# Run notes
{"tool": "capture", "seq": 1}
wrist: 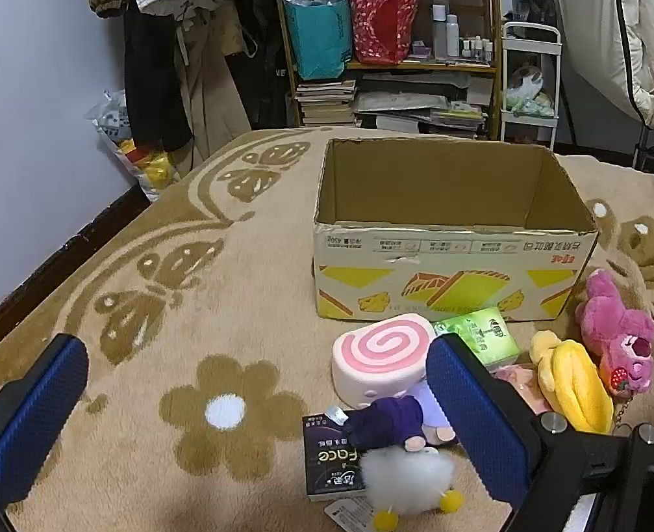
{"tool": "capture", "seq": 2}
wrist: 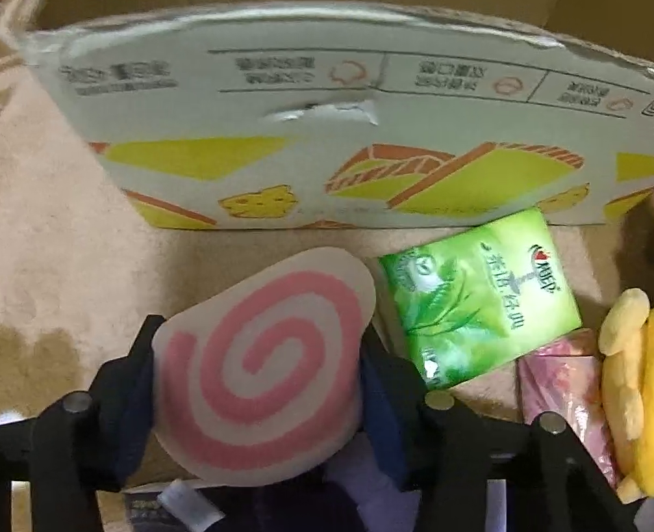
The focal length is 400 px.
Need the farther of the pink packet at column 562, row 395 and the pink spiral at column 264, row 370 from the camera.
The pink packet is deeper.
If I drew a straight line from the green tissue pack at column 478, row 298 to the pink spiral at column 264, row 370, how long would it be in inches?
It's about 3.1 inches.
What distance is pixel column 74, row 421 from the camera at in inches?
I'd say 2.5 inches.
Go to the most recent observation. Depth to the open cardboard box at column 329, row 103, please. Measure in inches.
3.4 inches, roughly.
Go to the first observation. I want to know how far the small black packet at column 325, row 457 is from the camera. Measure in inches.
10.0 inches from the camera.
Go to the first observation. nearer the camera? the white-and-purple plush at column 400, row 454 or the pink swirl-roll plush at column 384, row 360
I'd say the white-and-purple plush.
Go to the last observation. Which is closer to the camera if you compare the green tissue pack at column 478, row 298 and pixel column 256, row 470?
It looks like pixel column 256, row 470 is nearer.
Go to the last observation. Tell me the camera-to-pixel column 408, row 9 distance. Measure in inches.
It's 2.4 inches away.
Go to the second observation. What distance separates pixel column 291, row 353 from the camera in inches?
The camera is 4.0 inches from pixel column 291, row 353.
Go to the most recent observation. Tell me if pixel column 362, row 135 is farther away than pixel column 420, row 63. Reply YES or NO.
YES
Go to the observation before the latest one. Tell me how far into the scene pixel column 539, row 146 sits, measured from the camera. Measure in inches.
Pixel column 539, row 146 sits about 14.7 inches away.
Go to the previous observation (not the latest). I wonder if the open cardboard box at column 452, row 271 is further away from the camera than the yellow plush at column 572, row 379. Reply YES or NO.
YES
